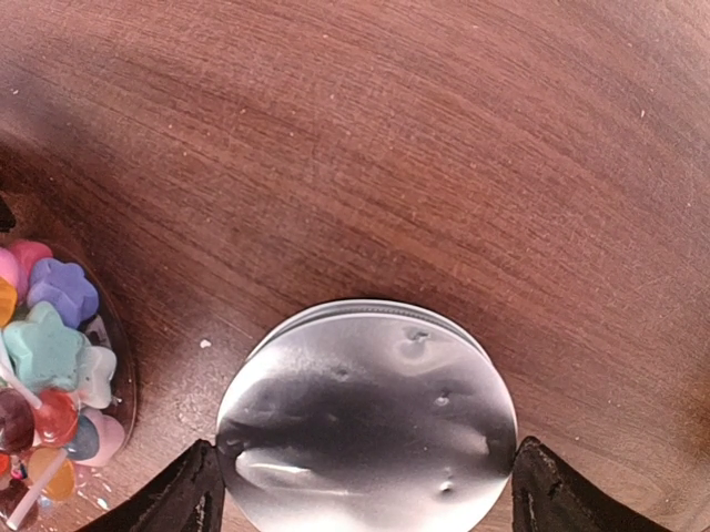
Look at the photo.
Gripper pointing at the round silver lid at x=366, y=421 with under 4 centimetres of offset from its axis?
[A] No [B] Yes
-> B
